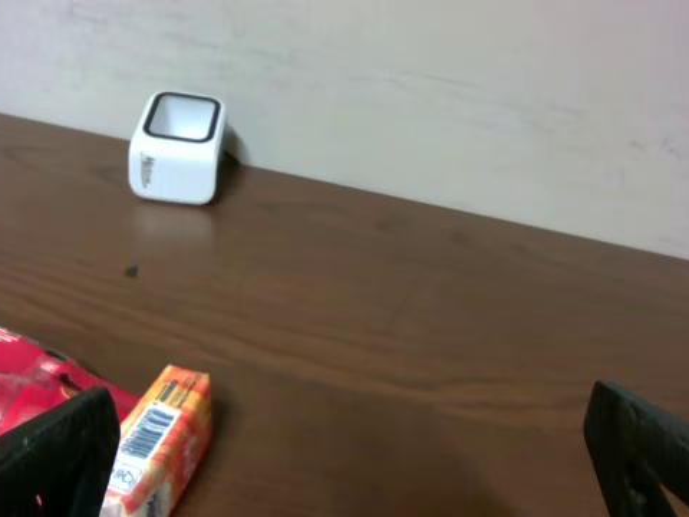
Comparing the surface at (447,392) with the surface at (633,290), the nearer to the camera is the surface at (447,392).
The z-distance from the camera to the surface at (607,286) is 494 mm.
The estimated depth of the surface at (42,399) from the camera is 227 mm.
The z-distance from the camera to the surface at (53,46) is 562 mm.
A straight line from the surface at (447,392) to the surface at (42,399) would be 245 mm long.
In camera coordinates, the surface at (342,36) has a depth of 511 mm.
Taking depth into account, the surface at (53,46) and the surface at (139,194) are 256 mm apart.
